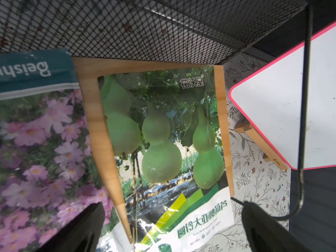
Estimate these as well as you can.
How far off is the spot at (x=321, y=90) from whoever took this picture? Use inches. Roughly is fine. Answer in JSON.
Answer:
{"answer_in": 10}
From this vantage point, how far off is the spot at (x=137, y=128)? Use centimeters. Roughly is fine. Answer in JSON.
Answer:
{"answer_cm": 13}
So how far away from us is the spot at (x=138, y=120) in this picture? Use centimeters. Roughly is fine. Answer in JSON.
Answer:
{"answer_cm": 13}
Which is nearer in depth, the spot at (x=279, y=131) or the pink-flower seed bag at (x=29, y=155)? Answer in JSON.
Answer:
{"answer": "pink-flower seed bag at (x=29, y=155)"}
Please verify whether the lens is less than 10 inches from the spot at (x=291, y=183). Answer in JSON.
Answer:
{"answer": false}
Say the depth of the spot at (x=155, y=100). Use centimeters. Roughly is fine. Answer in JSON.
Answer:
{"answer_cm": 14}
